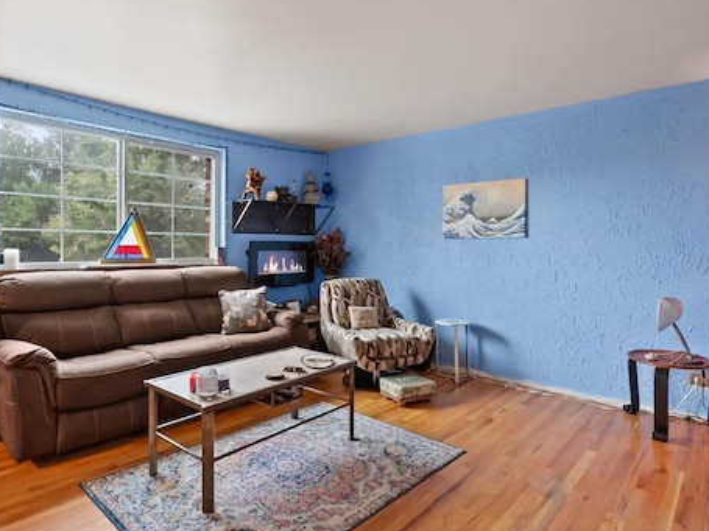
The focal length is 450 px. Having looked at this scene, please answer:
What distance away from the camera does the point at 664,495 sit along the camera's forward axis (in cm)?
219

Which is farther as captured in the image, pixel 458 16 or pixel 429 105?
pixel 429 105

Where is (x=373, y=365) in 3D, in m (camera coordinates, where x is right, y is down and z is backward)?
(0.16, 0.83, -3.70)

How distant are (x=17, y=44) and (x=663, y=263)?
14.5ft

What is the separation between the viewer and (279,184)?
197 inches

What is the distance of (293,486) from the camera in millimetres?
2257

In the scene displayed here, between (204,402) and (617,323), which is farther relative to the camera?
(617,323)

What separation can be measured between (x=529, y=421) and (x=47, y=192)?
3.99 metres

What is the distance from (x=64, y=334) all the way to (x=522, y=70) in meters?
3.54

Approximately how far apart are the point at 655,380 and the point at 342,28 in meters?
2.80

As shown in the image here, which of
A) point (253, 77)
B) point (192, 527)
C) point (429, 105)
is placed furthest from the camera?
point (429, 105)

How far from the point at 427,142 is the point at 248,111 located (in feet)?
5.88

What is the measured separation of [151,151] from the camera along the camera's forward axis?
404 centimetres

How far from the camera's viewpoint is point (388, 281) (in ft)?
16.0

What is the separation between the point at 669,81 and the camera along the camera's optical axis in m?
3.06

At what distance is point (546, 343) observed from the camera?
12.4ft

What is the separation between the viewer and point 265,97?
344 cm

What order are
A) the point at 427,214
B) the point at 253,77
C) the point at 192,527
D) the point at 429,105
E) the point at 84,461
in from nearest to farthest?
the point at 192,527
the point at 84,461
the point at 253,77
the point at 429,105
the point at 427,214

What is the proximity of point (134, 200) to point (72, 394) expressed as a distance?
1.94 metres

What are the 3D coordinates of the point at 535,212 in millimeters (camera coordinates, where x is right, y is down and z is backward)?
(1555, -457, -3817)

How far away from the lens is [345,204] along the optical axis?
525 cm

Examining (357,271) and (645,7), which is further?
(357,271)

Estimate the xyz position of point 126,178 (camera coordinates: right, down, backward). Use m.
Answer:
(-1.98, -0.76, -3.87)
